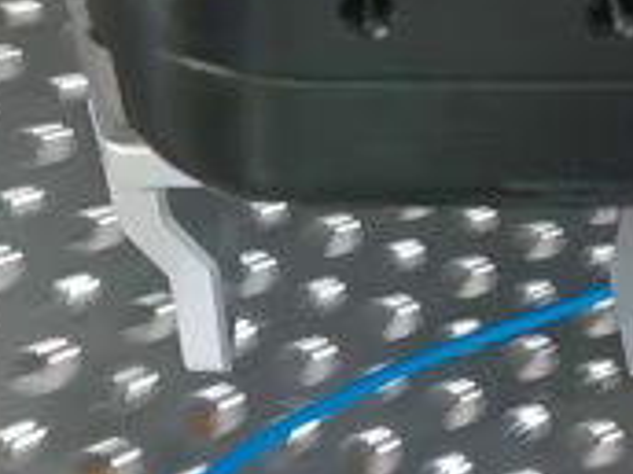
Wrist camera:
Operator: Please tell me the depth of the spot at x=494, y=321 as seen from the camera. Answer in centimetres. Say it as you would aloud.
Robot: Twenty-one centimetres
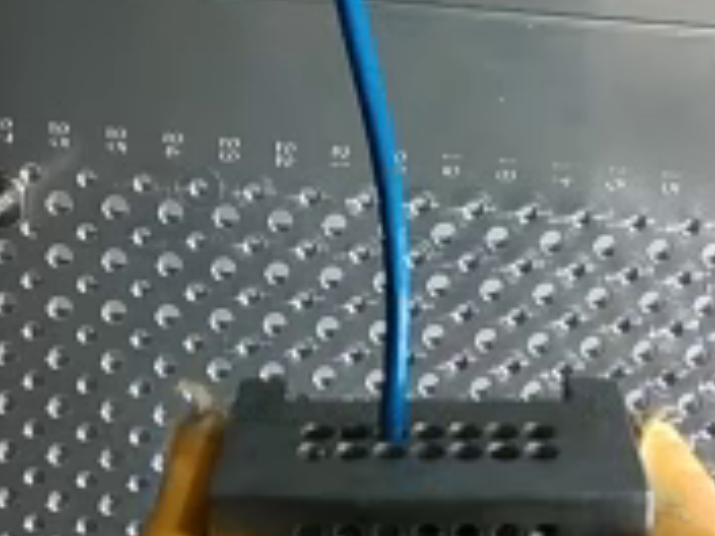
Operator: Please tell me the depth of the spot at x=152, y=460 as seen from the camera. Answer in centimetres. Say it as you would aloud.
Robot: Forty-eight centimetres
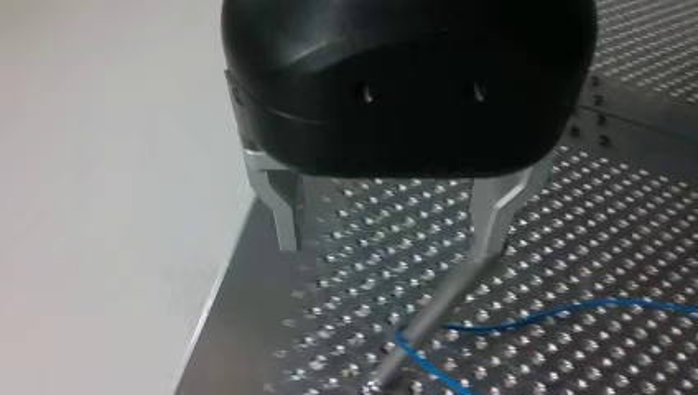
Operator: Please tell me the depth of the spot at x=544, y=359 as seen from the camera. Answer in centimetres. Say it as you would aloud.
Robot: Thirty-three centimetres
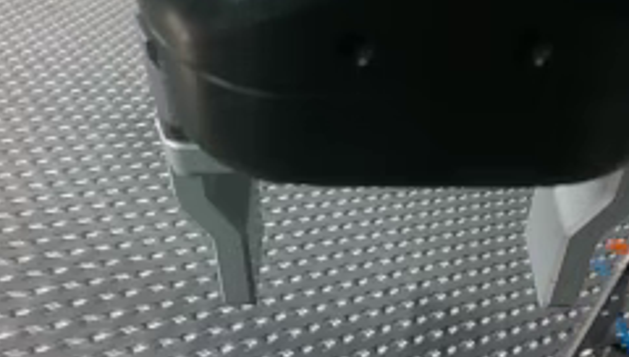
Operator: Please tell me the depth of the orange-marked forked clip @ x=622, y=276 as seen from the camera. Answer in centimetres. Say it as you would aloud.
Robot: Twenty-six centimetres
